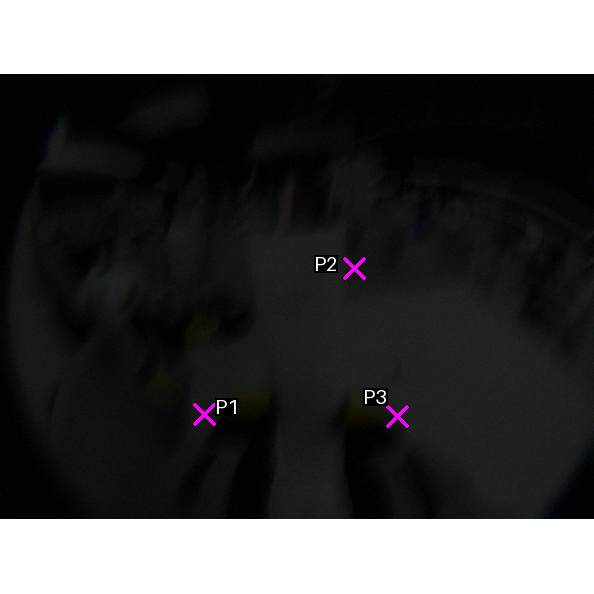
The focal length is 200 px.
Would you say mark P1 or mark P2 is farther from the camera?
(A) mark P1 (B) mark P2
(B)
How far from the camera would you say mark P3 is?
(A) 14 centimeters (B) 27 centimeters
(B)
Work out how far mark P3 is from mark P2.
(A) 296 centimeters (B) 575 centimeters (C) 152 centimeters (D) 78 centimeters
(A)
